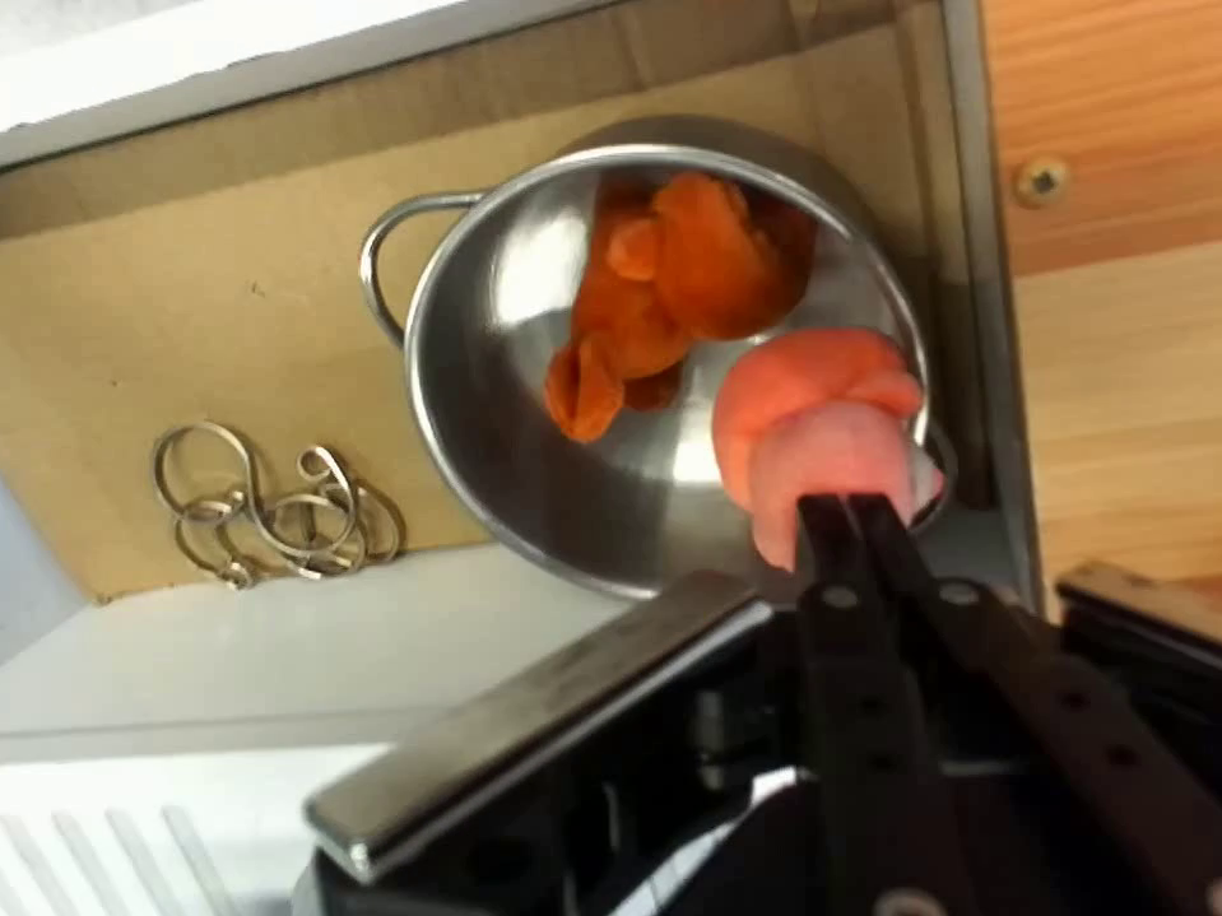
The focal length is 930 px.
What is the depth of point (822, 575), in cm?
13.9
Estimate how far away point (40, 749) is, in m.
0.256
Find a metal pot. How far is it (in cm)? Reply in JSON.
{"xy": [609, 507], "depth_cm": 25.5}
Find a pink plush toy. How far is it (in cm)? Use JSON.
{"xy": [819, 399], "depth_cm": 18.4}
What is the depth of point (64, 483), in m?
0.322
